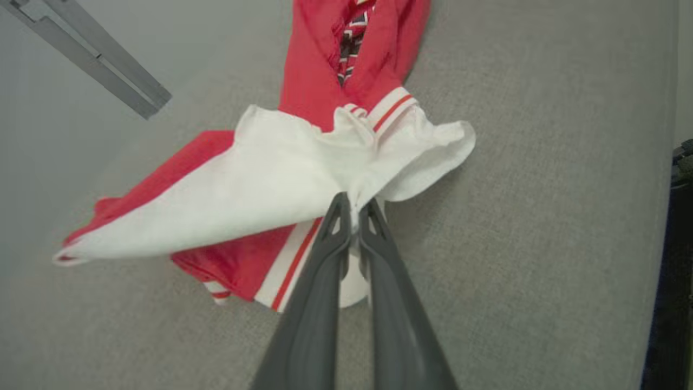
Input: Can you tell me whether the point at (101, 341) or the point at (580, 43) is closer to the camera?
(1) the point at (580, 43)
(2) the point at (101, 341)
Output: (2) the point at (101, 341)
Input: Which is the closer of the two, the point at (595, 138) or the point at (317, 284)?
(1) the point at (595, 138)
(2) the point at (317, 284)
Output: (2) the point at (317, 284)
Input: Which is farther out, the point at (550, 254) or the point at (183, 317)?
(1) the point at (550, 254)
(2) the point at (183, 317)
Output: (2) the point at (183, 317)
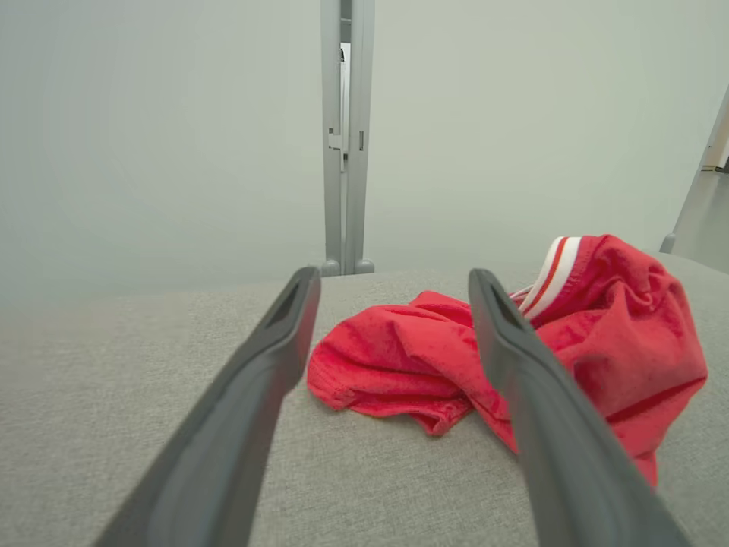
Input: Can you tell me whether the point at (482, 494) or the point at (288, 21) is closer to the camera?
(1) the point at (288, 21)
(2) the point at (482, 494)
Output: (2) the point at (482, 494)
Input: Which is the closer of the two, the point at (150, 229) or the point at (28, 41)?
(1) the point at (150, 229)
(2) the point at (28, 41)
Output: (2) the point at (28, 41)
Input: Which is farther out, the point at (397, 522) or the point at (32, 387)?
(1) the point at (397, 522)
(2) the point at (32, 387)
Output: (2) the point at (32, 387)
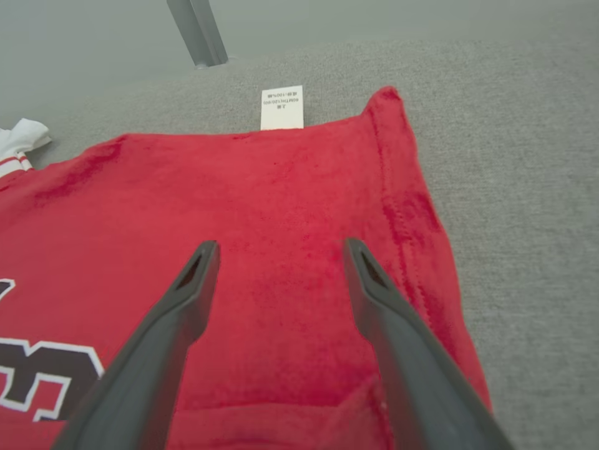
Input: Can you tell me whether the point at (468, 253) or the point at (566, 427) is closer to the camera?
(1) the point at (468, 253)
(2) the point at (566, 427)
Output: (2) the point at (566, 427)
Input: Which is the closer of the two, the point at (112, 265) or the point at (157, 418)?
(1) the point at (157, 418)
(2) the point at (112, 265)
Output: (1) the point at (157, 418)
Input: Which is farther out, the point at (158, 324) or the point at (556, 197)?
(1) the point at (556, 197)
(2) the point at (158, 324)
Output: (1) the point at (556, 197)
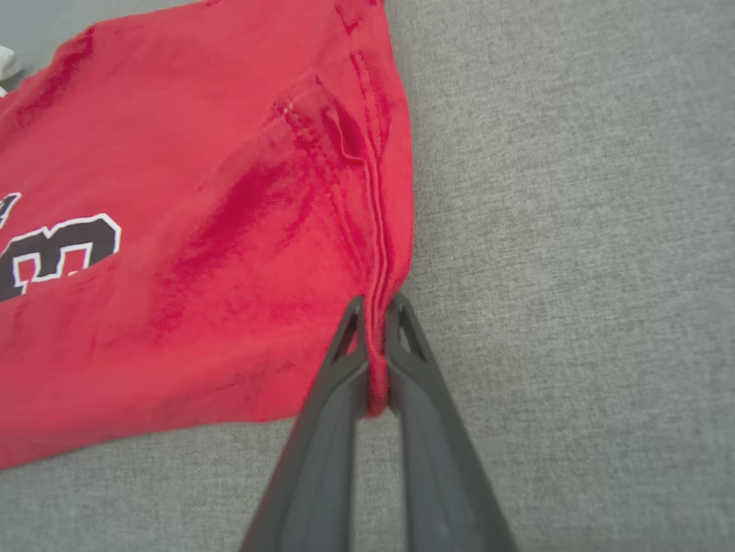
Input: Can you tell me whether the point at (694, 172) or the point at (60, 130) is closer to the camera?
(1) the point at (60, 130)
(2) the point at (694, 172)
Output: (2) the point at (694, 172)
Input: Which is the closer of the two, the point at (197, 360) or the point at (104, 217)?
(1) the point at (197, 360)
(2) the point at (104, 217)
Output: (1) the point at (197, 360)
